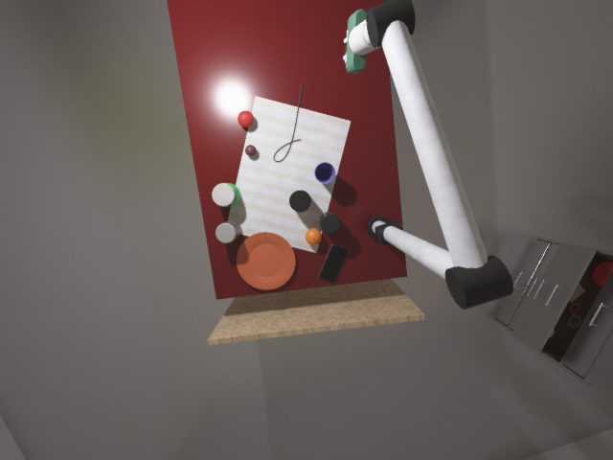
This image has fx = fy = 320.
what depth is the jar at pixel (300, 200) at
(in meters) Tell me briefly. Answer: The jar at pixel (300, 200) sits 1.17 m from the camera.
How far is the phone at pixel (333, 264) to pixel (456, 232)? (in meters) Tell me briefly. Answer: The distance separating the phone at pixel (333, 264) and pixel (456, 232) is roughly 0.79 m.
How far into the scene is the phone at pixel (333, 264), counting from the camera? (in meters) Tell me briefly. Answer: The phone at pixel (333, 264) appears at a camera distance of 1.30 m.
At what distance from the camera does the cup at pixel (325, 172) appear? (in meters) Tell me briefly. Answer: Seen from the camera, the cup at pixel (325, 172) lies at a depth of 1.25 m.
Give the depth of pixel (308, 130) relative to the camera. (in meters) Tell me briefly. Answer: The z-distance from the camera to pixel (308, 130) is 1.24 m.
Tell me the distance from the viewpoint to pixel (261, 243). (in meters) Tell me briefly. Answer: The distance between the lens and pixel (261, 243) is 1.29 m.
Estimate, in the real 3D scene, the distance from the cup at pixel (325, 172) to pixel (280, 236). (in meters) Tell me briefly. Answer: The real-world distance between the cup at pixel (325, 172) and pixel (280, 236) is approximately 0.30 m.
